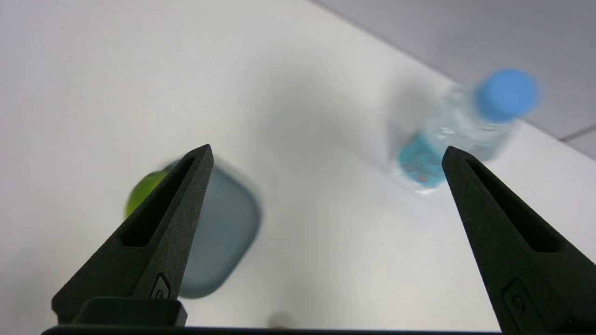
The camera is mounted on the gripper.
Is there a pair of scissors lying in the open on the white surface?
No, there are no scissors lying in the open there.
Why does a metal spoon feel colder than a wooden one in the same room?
Metal conducts heat away from your hand faster than wood does.
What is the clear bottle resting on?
The clear bottle is on a white surface.
Which is farther from the spot the photo was taken from, pixel (x=74, y=114) or pixel (x=325, y=322)?
pixel (x=74, y=114)
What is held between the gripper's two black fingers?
Nothing
distance from camera to pixel (x=147, y=57)? I need it in inches. Number only.
16.2
